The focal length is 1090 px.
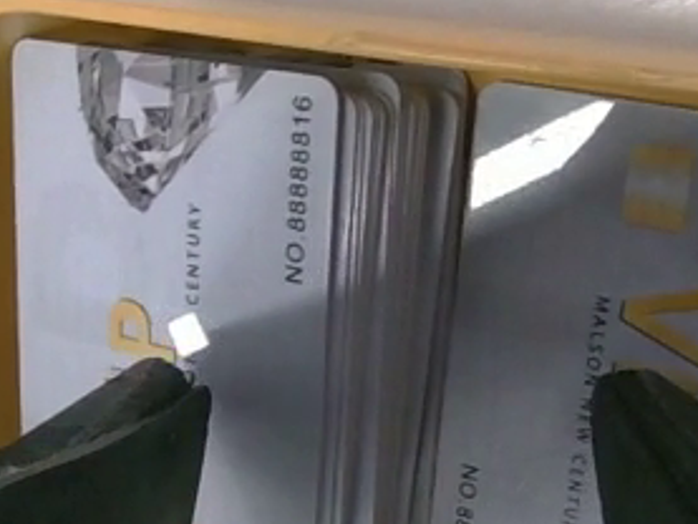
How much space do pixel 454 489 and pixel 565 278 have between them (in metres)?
0.04

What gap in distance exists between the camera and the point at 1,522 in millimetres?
91

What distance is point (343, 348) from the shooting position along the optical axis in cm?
14.7

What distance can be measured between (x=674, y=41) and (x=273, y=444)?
0.08 m

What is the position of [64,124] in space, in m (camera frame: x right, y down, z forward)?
(-0.040, -0.020, 0.158)

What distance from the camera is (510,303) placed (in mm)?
157

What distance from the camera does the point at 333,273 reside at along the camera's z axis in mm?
145

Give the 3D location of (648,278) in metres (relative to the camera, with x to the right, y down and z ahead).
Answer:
(0.041, 0.002, 0.147)

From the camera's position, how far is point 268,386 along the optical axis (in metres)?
0.15

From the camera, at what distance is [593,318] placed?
15.1 cm

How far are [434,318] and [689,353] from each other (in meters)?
0.04

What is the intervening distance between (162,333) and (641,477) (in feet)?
0.24

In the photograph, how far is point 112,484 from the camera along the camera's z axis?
10.9cm

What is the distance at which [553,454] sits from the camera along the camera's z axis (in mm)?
158

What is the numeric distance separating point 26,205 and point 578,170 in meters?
0.08

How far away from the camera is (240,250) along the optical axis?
0.492 ft

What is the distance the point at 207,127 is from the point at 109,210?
2.1 centimetres

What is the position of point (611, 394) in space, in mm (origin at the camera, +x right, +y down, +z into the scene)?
(34, 17, 138)
